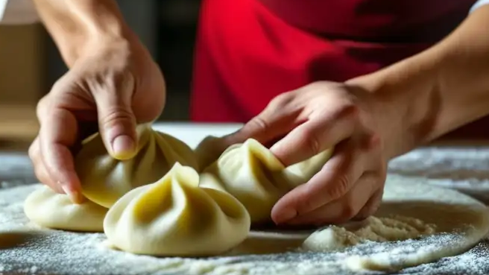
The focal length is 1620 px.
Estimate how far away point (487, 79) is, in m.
1.189
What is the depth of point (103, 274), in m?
0.957
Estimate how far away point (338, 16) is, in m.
1.367
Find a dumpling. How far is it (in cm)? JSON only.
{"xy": [177, 217], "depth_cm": 100.0}
